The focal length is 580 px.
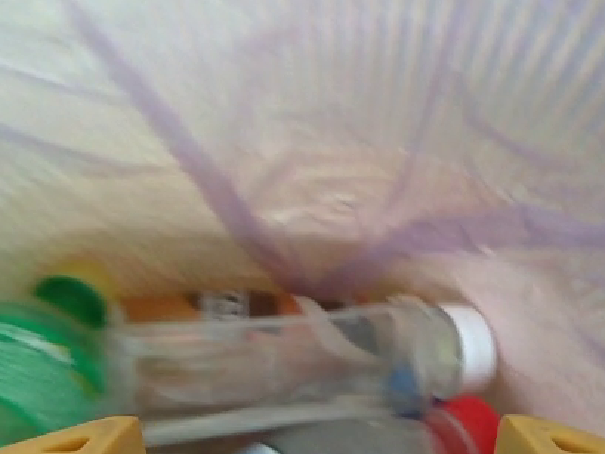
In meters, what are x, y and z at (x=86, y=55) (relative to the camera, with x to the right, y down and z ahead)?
(-0.057, -0.045, 0.155)

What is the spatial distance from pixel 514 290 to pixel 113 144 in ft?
0.477

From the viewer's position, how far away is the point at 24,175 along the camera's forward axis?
192 mm

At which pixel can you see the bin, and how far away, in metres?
(438,104), 0.170 metres

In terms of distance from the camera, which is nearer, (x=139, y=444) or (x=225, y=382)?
(x=139, y=444)

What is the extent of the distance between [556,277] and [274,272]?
0.146 m

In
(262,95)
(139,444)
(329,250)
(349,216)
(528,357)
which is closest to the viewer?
(139,444)

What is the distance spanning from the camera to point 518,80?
149 mm

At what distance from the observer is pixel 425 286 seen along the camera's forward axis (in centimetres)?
26.6

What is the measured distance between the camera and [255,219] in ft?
0.809

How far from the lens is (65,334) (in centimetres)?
20.2

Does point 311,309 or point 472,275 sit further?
point 311,309

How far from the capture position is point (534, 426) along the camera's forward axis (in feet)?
0.279

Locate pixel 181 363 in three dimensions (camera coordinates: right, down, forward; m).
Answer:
(-0.051, 0.058, 0.247)

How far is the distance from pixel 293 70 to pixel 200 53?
0.026m

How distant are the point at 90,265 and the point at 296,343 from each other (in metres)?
0.097

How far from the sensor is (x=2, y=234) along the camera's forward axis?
21.2cm

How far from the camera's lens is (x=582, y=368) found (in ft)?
0.589
